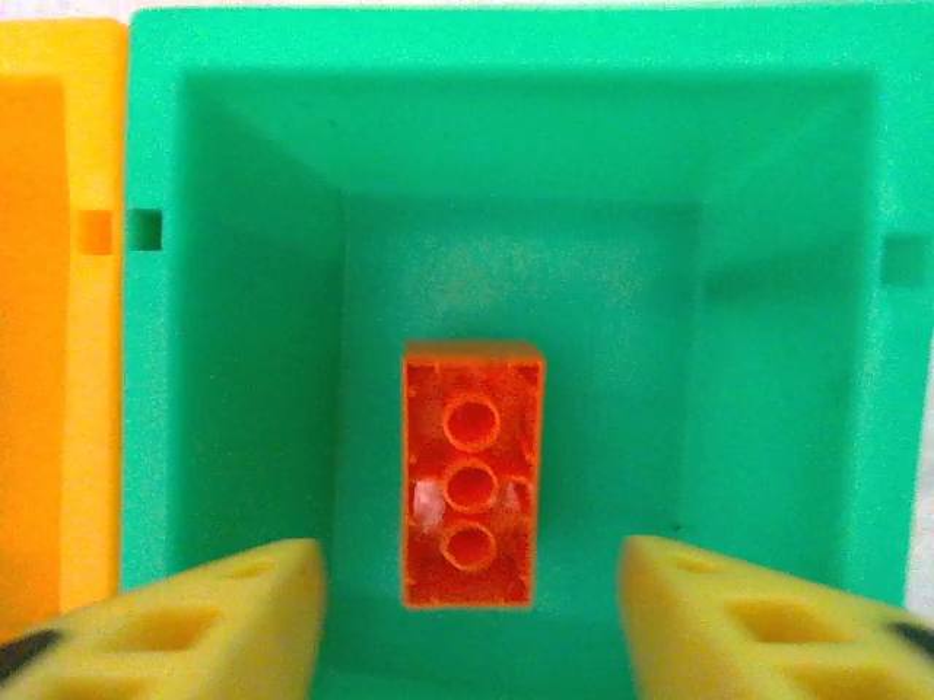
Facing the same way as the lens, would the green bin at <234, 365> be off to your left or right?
left
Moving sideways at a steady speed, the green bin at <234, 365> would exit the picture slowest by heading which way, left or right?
right
